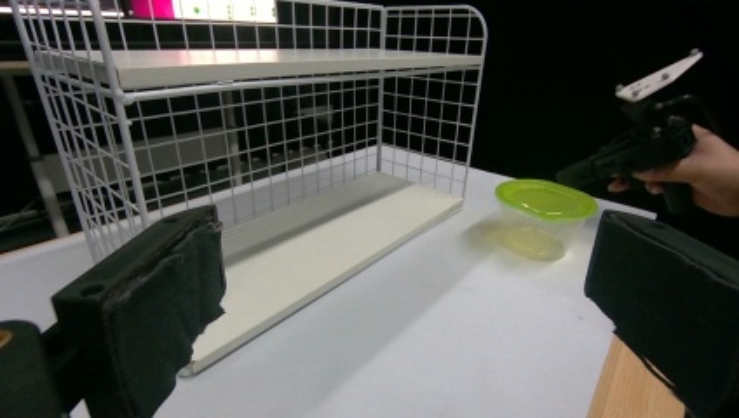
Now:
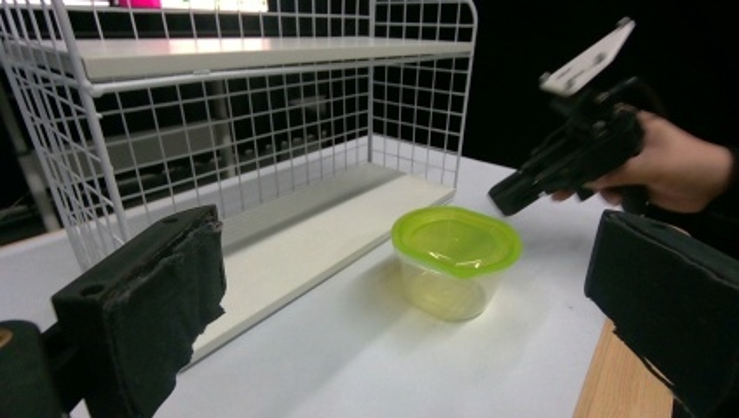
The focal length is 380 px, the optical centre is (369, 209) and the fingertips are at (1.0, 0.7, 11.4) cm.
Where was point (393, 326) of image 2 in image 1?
[403, 333]
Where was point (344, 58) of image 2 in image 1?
[355, 70]
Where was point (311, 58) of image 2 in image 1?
[325, 69]
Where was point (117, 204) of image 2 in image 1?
[142, 207]
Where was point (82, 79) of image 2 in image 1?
[116, 88]
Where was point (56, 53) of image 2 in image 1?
[90, 63]
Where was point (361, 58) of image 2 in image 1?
[372, 70]
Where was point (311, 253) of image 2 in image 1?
[322, 260]
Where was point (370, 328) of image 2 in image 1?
[381, 334]
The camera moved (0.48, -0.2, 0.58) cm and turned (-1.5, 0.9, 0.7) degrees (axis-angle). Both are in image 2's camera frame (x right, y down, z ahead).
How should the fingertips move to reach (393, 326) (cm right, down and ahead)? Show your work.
Match in image 1: (403, 333)
Lens distortion: small
With the camera's turn undone = (403, 333) rotated by (1.5, -0.9, -0.7) degrees = (398, 322)
Shift in x = 398 - 393 = 5 px, too small to triangulate
Depth ≈ 30.2 cm
Right of the camera = (x - centre x) × depth / focal length = (393 - 369) × 30.2 / 380 = 1.9 cm
Down from the camera = (y - centre y) × depth / focal length = (326 - 209) × 30.2 / 380 = 9.3 cm
From the fingertips = (right, down, depth) - fingertips = (1.9, 9.3, 30.2) - (1.0, 0.7, 11.4) = (0.9, 8.6, 18.8) cm
Would closing now pinch that exact spot? no
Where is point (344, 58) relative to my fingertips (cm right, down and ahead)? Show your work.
Match in image 1: (355, 70)
Lens distortion: small
With the camera's turn undone = (355, 70) rotated by (1.5, -0.9, -0.7) degrees = (347, 59)
Shift in x = 347 - 344 = 3 px, too small to triangulate
Depth ≈ 28.4 cm
Right of the camera = (x - centre x) × depth / focal length = (344 - 369) × 28.4 / 380 = -1.9 cm
Down from the camera = (y - centre y) × depth / focal length = (58 - 209) × 28.4 / 380 = -11.3 cm
From the fingertips = (right, down, depth) - fingertips = (-1.9, -11.3, 28.4) - (1.0, 0.7, 11.4) = (-2.9, -12.0, 17.0) cm
Would closing now pinch that exact spot? no
